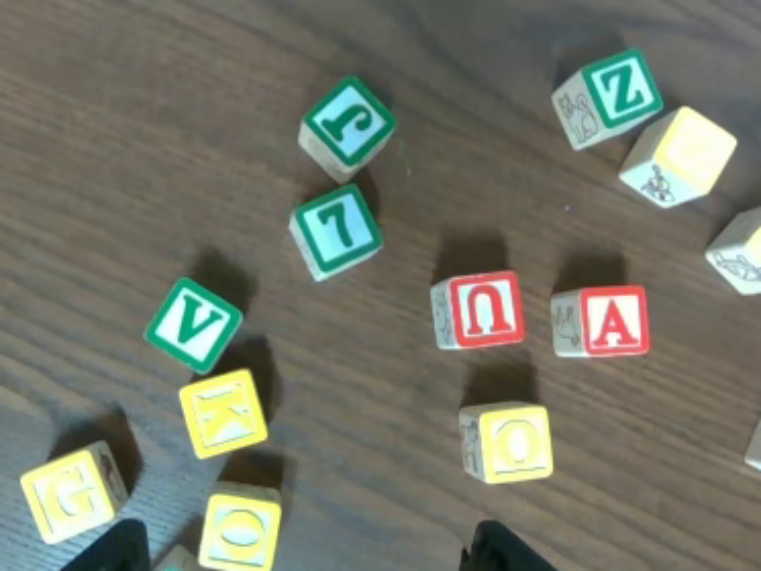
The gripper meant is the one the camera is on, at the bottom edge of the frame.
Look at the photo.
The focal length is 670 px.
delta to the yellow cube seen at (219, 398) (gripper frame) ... Left by 3 centimetres, down by 7 centimetres, forward by 16 centimetres.
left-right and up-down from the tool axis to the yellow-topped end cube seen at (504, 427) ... Right by 9 centimetres, down by 9 centimetres.
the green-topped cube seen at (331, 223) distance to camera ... 28 centimetres.
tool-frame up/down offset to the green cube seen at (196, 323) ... Down by 5 centimetres.
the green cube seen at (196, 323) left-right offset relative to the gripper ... Left by 4 centimetres.
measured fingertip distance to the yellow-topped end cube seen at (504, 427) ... 20 centimetres.
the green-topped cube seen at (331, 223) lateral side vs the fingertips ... Right.
